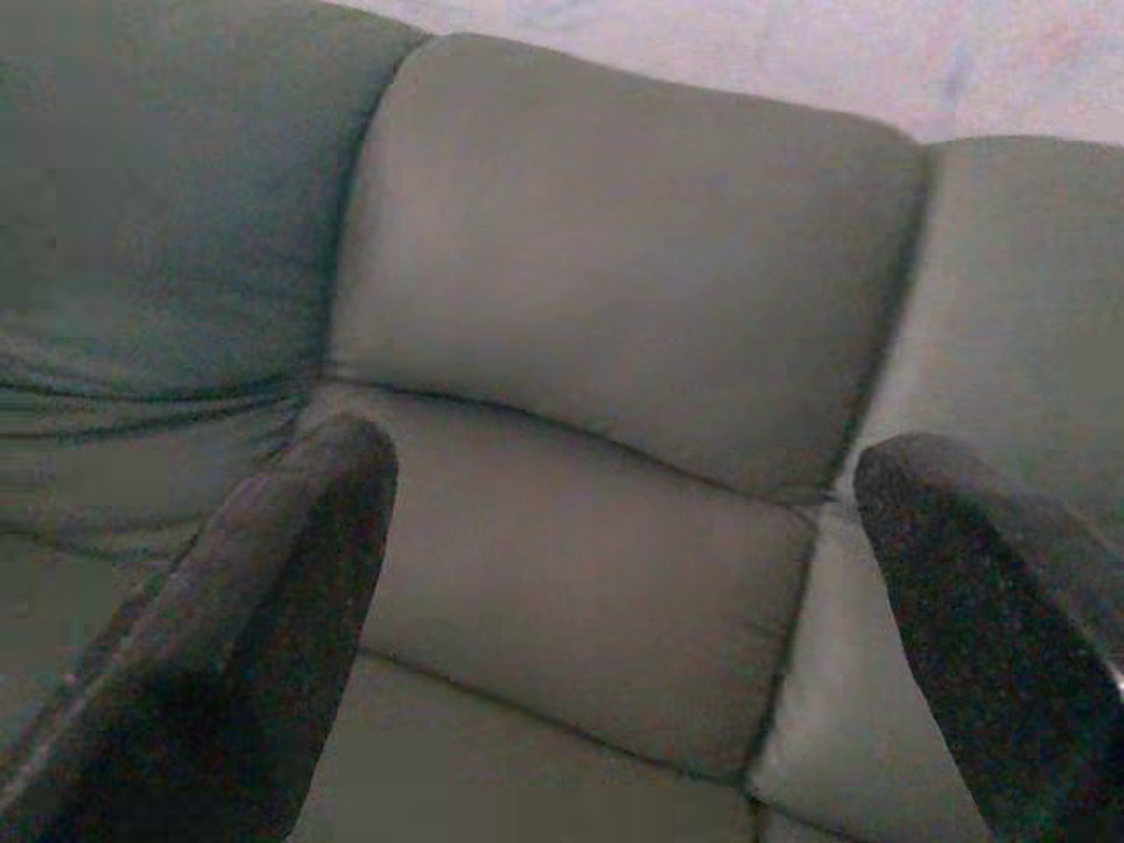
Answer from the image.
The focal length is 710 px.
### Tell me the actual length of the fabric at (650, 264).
My estimate is 19.3in.

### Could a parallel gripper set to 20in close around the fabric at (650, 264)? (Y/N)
Y

